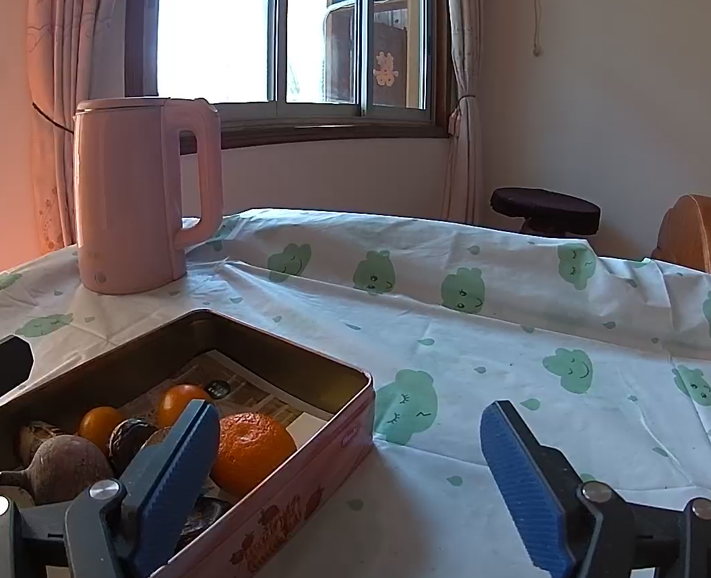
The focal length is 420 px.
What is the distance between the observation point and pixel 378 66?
6.091 feet

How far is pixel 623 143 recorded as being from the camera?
1882 mm

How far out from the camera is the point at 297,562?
0.155 metres

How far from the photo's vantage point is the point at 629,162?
1.889 metres

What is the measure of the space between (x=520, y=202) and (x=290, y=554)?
198.7cm

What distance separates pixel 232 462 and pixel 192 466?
9.0 centimetres

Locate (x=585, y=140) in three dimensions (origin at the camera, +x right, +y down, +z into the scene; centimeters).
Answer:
(133.1, -86.0, 202.0)

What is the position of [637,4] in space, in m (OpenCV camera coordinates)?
(1.610, -1.618, 1.508)

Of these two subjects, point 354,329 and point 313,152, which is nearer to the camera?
point 354,329

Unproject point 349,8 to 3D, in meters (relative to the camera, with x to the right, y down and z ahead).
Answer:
(-0.022, -1.305, 1.607)

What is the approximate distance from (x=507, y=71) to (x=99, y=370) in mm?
2634

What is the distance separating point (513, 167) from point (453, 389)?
2406 millimetres

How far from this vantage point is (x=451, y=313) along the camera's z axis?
0.381 m

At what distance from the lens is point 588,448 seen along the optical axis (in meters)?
0.214

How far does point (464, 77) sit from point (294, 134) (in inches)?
47.30

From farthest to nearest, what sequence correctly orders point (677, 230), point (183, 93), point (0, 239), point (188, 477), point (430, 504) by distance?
1. point (677, 230)
2. point (183, 93)
3. point (0, 239)
4. point (430, 504)
5. point (188, 477)

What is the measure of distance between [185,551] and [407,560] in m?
0.099

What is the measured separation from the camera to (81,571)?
4.6cm

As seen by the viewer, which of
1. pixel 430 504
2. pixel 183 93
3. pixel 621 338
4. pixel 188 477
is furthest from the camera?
pixel 183 93

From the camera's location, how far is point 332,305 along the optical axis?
38.3cm

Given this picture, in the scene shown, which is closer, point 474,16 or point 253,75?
point 253,75

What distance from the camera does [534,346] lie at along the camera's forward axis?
0.331 meters

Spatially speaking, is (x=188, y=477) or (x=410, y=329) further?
(x=410, y=329)
